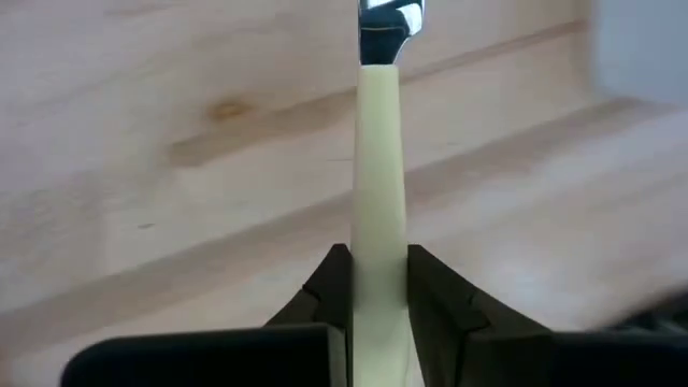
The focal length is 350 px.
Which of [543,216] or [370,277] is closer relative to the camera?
[370,277]

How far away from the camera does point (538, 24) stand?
0.539ft

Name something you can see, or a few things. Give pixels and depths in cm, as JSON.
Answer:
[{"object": "knife", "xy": [376, 216], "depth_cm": 9.1}]

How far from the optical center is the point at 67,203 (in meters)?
0.142

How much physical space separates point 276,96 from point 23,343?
6.42 inches

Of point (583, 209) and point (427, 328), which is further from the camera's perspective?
point (583, 209)

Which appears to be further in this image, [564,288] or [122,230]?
[564,288]

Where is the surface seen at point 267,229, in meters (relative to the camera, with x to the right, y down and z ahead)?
(-0.039, 0.016, 0.169)

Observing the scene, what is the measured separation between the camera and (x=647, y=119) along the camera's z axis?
0.204 metres

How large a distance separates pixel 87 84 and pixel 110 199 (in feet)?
0.152

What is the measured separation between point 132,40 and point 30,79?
3.8 cm

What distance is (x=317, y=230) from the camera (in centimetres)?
17.6

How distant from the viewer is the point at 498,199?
0.198 meters

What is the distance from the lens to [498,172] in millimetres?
191

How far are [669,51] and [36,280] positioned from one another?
0.310 meters

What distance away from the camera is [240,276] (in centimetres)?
17.5

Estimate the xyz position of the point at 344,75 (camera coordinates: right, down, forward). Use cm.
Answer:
(-0.1, -5.3, 15.1)

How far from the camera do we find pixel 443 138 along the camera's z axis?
17.4 centimetres
